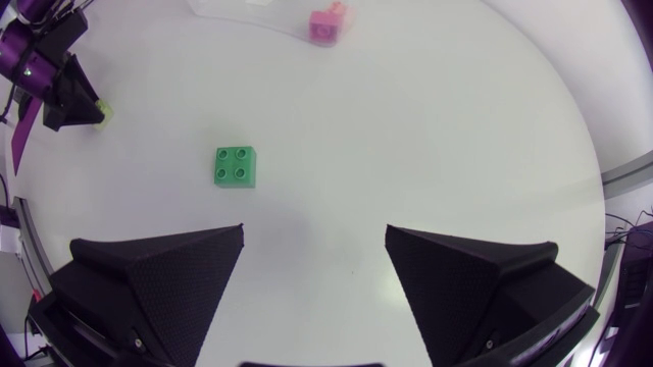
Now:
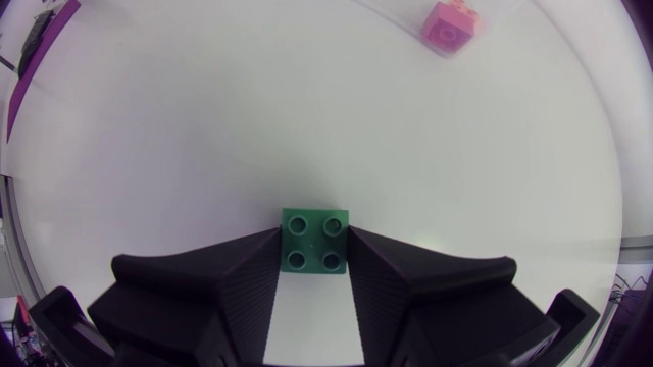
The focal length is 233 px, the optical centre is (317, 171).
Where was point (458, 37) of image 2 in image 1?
[332, 30]
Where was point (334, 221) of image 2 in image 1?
[241, 151]
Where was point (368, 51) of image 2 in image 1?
[271, 57]
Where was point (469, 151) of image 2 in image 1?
[348, 102]
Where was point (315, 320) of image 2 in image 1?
[248, 226]
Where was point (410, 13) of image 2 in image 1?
[304, 24]
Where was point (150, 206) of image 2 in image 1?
[147, 172]
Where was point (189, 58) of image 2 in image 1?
[166, 83]
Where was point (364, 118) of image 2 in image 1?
[267, 97]
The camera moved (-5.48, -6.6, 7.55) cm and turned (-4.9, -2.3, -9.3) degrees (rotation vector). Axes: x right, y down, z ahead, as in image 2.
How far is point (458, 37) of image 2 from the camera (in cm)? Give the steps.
Same point in image 1: (332, 30)
Lens distortion: too large to triangulate
Depth ≈ 12.5 cm
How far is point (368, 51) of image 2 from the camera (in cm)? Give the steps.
Same point in image 1: (271, 57)
Lens distortion: too large to triangulate
Depth ≈ 14.4 cm
